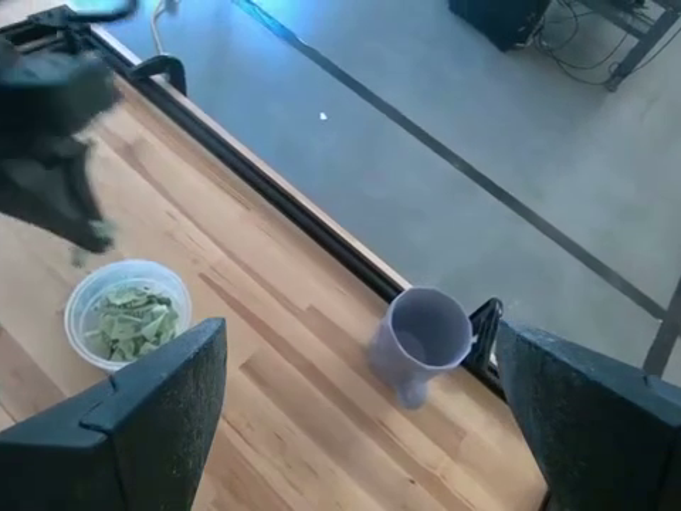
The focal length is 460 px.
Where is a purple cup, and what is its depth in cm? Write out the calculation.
Position in the image: (420, 347)
Edge pixels: (382, 379), (454, 301)
Size in the image = sqrt((454 - 382)^2 + (379 - 301)^2) = 106 px
True size: about 11.5 cm
Distance from the camera = focal length * true size / size in the image = 460 * 11.5 / 106 = 49.9 cm
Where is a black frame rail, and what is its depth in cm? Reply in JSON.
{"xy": [39, 34], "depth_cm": 66.3}
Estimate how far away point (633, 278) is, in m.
1.851
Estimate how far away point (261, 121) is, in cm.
187.4
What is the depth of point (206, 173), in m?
0.616
